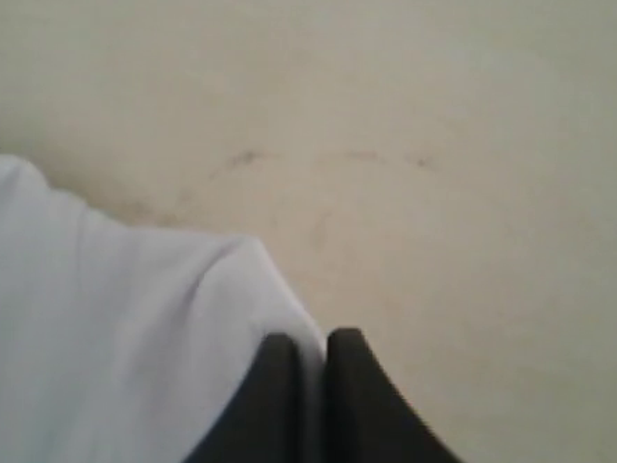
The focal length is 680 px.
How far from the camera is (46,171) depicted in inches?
7.71

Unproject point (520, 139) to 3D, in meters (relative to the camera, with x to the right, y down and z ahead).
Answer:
(0.056, -0.024, 0.181)

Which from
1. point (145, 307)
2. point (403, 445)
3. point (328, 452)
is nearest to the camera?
point (403, 445)

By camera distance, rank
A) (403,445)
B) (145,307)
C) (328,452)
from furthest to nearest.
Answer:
1. (145,307)
2. (328,452)
3. (403,445)

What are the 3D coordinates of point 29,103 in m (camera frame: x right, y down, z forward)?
(-0.080, -0.037, 0.197)

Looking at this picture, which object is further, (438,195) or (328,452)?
(438,195)

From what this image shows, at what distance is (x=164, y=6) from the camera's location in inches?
7.64

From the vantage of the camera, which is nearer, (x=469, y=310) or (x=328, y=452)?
(x=328, y=452)

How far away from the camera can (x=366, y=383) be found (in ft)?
0.319

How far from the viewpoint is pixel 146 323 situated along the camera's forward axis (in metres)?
0.169

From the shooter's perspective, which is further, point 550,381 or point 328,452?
point 550,381

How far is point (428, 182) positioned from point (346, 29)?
48 millimetres

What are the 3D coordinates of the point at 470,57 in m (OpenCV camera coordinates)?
(0.044, -0.047, 0.183)

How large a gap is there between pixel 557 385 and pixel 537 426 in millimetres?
12

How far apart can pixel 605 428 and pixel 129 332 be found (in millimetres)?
121

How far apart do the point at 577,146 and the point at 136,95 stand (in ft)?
0.398

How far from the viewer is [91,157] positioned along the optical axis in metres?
0.195

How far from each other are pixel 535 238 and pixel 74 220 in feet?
0.393

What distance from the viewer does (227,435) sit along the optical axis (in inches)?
3.34

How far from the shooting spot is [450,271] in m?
0.182

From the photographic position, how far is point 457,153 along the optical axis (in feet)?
0.599

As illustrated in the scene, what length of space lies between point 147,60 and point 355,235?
0.254ft

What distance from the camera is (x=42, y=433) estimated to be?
0.573 feet
